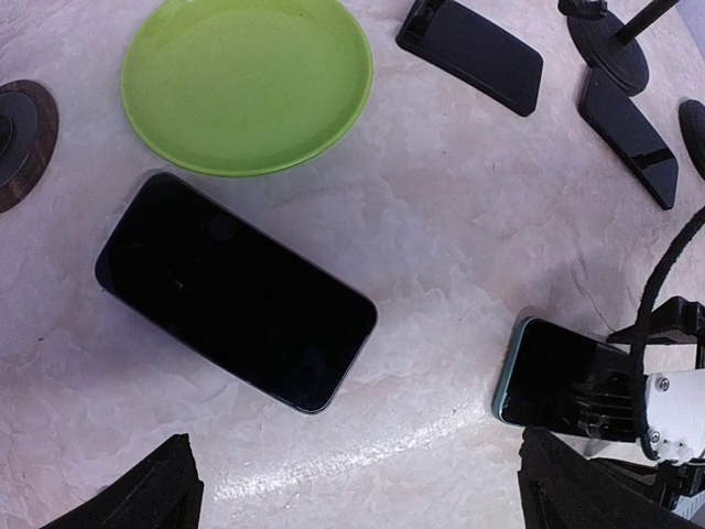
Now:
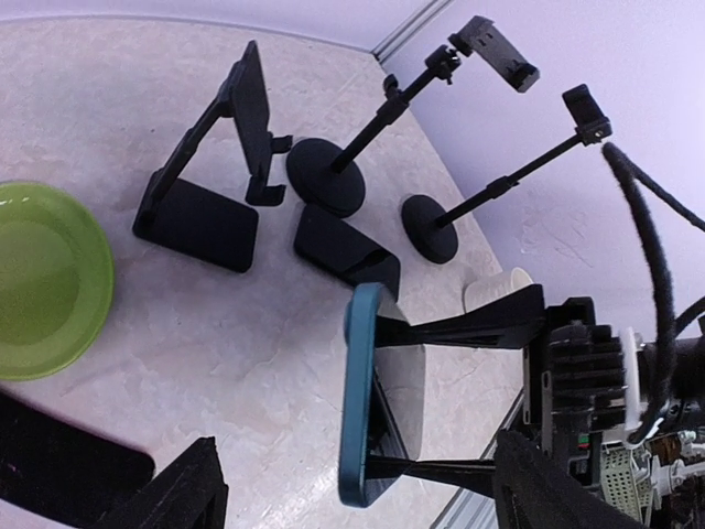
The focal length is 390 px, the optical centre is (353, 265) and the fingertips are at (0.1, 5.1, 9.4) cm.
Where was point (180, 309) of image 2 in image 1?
[446, 136]
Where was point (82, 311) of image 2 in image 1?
[323, 110]
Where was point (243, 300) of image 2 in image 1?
[522, 147]
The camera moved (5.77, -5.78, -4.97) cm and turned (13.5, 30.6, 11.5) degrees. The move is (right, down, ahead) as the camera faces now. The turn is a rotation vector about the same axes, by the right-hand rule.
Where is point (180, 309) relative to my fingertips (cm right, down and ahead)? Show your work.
In image 1: (446, 136)
Lens distortion: too large to triangulate
Estimated depth: about 29.6 cm
Right of the camera: about -14.2 cm
Down from the camera: about 3.6 cm
Offset = (right, down, depth) - fingertips = (-14.2, 3.6, 29.6) - (0.1, 5.1, 9.4) = (-14.3, -1.5, 20.2) cm
Between the fingers? no
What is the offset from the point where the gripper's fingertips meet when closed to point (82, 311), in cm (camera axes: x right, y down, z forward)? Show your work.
In image 1: (323, 110)
Lens distortion: too large to triangulate
Estimated depth: about 23.4 cm
Right of the camera: about -19.7 cm
Down from the camera: about 3.3 cm
Offset = (right, down, depth) - fingertips = (-19.7, 3.3, 23.4) - (0.1, 5.1, 9.4) = (-19.8, -1.8, 14.0) cm
Between the fingers? no
